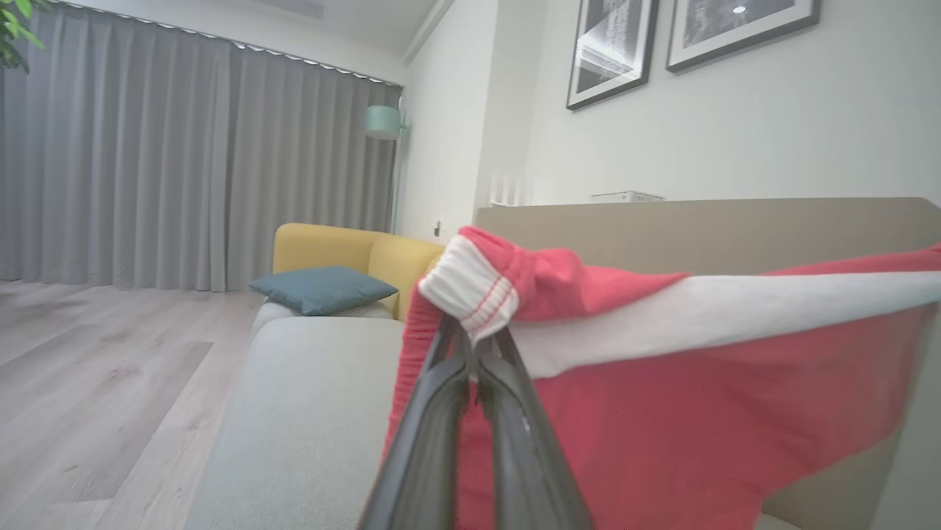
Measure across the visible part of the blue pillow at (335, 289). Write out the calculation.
Real span ~ 51.3 cm
Edge pixels: (268, 296), (388, 285)
Span in pixels = sqrt((388 - 268)**2 + (296 - 285)**2) = 121 px
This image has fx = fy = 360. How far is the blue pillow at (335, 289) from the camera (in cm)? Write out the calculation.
Depth = focal length * real span / span in pixels = 360 * 51.3 / 121 = 152.6 cm
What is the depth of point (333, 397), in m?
0.761
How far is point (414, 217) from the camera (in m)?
2.806
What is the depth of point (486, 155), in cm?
182.4
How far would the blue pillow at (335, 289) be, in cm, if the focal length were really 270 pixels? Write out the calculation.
Depth = focal length * real span / span in pixels = 270 * 51.3 / 121 = 114.5 cm
